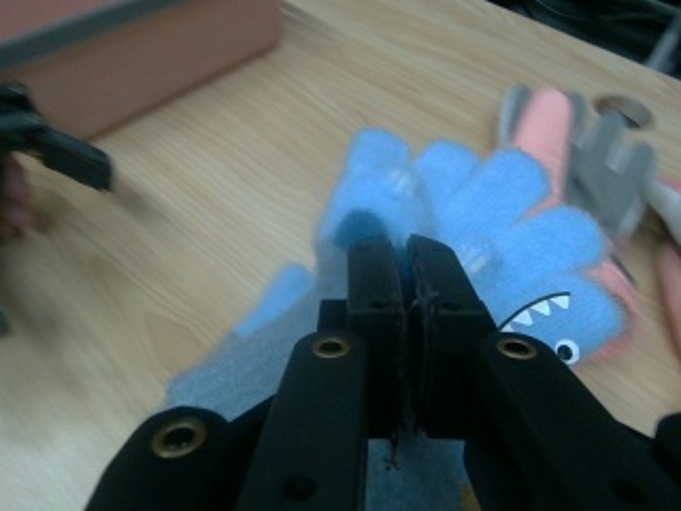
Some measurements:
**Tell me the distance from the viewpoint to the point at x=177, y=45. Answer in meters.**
It's roughly 0.353 m from the lens.

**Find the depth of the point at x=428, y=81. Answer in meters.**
About 0.408 m.

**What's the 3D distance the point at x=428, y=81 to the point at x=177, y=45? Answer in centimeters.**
Somewhere around 21.0 cm.

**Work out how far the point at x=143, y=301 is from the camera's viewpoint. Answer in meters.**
It's roughly 0.270 m from the lens.

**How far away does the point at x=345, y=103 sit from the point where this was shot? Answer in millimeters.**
The camera is 386 mm from the point at x=345, y=103.

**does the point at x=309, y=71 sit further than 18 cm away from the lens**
Yes.

